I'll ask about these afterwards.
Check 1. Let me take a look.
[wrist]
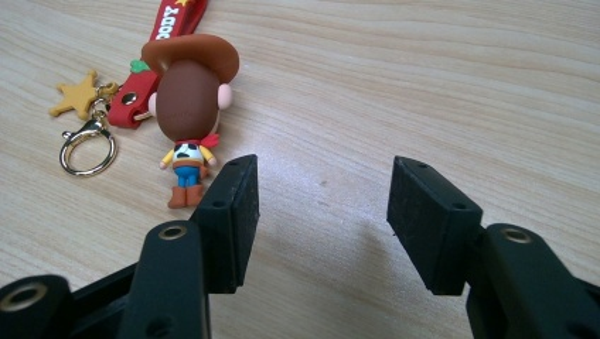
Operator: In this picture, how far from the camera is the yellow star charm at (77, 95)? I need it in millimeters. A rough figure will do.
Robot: 148
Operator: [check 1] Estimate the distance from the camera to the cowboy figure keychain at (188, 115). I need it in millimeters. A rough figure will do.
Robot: 118
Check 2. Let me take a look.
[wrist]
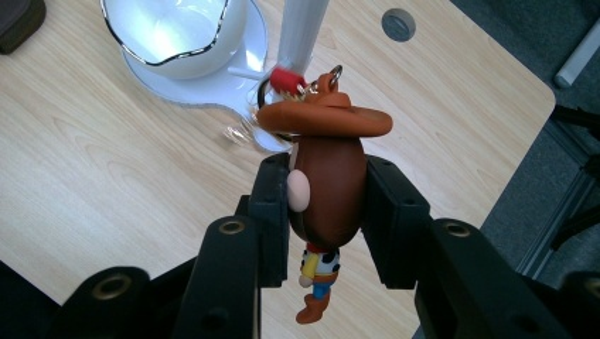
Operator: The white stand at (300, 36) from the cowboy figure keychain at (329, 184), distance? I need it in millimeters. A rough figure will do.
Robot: 105
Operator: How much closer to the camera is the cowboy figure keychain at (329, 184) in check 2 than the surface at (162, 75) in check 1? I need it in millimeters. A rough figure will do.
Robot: 45
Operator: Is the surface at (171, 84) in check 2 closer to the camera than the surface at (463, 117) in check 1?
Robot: Nope.
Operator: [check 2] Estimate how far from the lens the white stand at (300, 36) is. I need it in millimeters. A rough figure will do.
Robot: 163
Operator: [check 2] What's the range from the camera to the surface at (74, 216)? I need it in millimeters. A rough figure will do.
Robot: 327
